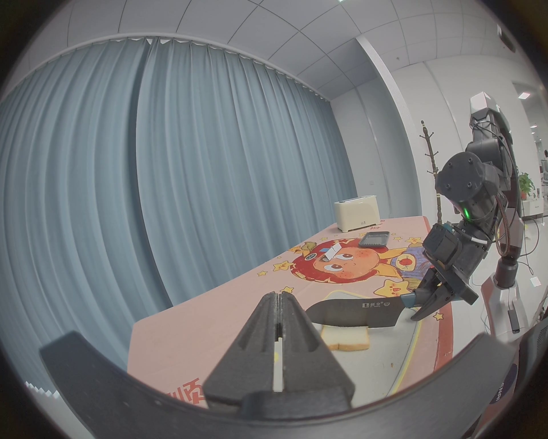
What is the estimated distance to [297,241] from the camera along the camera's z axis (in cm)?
150.0

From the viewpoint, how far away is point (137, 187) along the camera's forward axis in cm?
65.0

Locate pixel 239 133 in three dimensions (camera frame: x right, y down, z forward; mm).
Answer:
(-293, -745, 1168)

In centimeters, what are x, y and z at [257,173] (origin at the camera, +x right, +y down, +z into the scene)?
(-14.0, -39.7, 126.6)

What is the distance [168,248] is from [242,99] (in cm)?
146.7

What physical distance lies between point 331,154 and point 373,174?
0.96 metres

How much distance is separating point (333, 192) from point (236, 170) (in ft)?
4.92

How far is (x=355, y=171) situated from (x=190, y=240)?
296.2 cm

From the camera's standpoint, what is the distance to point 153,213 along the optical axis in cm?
70.3

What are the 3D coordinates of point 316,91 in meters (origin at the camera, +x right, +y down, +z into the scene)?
(0.807, -2.351, 2.172)

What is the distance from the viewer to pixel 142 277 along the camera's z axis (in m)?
0.62

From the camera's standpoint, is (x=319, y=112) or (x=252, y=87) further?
(x=319, y=112)

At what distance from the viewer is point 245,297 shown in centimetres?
38.1

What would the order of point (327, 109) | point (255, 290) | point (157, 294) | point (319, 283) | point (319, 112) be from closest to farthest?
point (319, 283) < point (255, 290) < point (157, 294) < point (319, 112) < point (327, 109)

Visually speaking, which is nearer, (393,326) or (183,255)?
(393,326)

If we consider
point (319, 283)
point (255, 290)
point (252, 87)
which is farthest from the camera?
point (252, 87)

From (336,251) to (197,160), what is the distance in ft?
3.28

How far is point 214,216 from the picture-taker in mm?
992

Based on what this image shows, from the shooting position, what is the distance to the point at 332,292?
31.1cm

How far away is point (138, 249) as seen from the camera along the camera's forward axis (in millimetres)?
632

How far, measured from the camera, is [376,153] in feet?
7.34

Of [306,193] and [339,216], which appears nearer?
[339,216]
